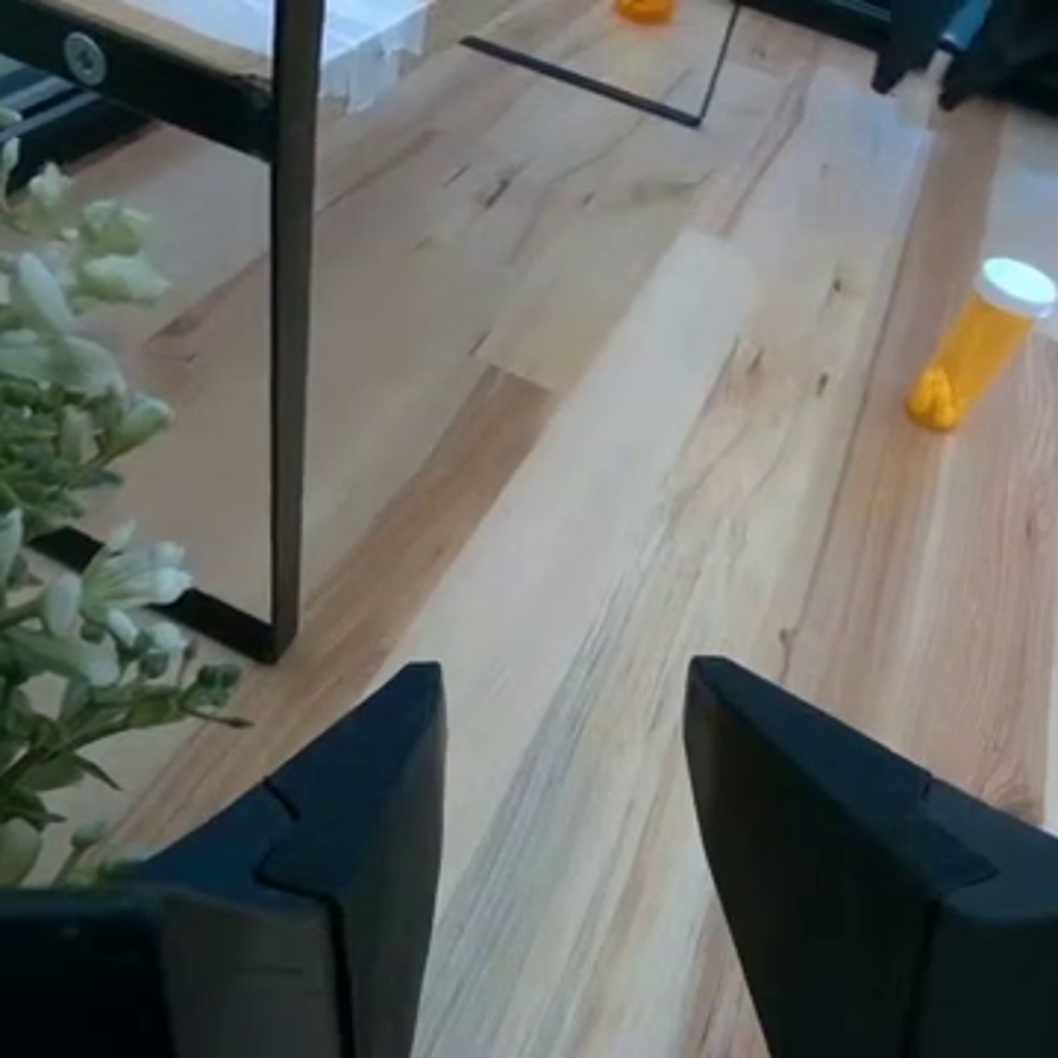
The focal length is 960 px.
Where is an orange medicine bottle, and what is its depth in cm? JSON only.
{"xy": [1012, 295], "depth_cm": 31.9}
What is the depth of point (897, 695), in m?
0.275
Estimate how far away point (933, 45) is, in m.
0.516
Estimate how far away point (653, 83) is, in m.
0.538
